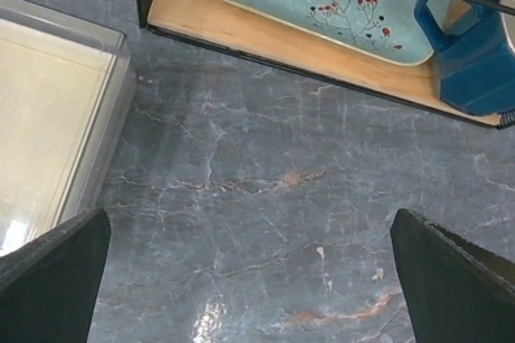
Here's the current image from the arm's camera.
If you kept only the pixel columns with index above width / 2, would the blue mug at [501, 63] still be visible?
Yes.
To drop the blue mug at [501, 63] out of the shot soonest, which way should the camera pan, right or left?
Left.
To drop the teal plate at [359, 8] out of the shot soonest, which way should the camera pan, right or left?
Left.
